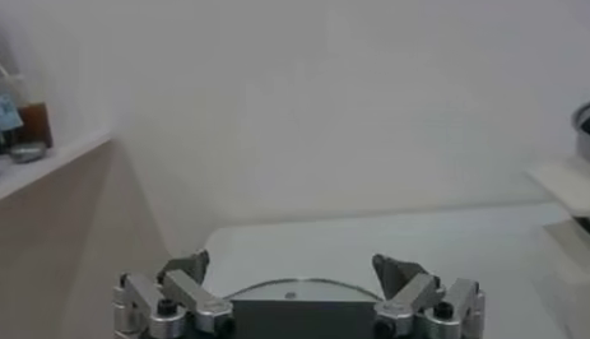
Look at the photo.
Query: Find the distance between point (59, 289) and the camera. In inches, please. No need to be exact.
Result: 37 in
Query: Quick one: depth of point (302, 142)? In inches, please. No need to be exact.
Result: 28 in
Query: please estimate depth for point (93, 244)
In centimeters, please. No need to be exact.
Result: 87 cm
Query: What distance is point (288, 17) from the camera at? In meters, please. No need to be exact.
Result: 0.65 m
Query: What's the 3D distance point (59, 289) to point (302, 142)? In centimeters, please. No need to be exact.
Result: 68 cm
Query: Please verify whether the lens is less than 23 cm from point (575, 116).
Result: nope
